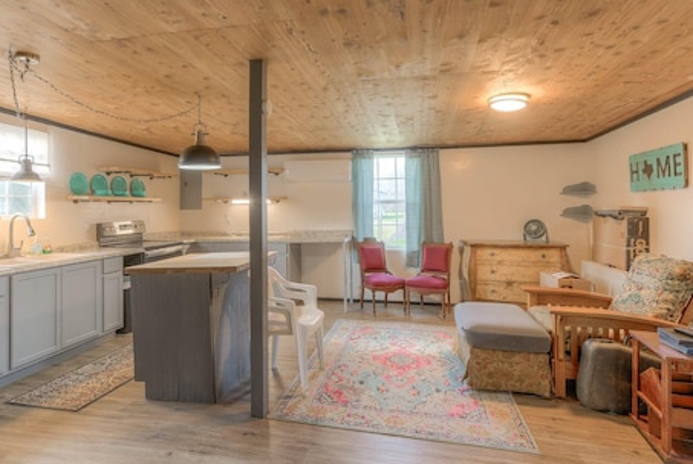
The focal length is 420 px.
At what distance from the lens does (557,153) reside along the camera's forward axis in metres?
5.74

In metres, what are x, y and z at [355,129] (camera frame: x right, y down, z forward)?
(0.08, -1.14, 4.70)

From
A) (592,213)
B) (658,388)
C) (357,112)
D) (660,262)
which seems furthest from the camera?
(592,213)

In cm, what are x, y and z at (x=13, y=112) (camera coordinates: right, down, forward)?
(-304, -109, 357)

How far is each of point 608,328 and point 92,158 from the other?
16.8 ft

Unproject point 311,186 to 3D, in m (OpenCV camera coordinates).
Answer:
(-0.56, -0.69, 6.26)

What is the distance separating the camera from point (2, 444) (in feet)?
6.98

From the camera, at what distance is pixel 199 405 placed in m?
2.72

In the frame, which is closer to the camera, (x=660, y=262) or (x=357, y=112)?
(x=660, y=262)

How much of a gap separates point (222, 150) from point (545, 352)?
498cm

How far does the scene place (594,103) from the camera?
149 inches

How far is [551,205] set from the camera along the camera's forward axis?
19.0 feet

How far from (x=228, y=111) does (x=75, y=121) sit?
1.66 meters

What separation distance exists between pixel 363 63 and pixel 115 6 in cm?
142

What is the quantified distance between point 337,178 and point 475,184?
191 centimetres

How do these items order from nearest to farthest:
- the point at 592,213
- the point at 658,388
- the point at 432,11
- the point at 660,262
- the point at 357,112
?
1. the point at 432,11
2. the point at 658,388
3. the point at 660,262
4. the point at 357,112
5. the point at 592,213

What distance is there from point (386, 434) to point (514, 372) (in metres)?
1.11

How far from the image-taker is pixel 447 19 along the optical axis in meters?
2.09

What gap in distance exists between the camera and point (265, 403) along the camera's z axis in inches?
101

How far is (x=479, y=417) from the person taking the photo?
265 centimetres

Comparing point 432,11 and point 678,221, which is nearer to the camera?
point 432,11

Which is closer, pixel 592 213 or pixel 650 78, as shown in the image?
pixel 650 78

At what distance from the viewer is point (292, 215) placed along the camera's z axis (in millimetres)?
6312
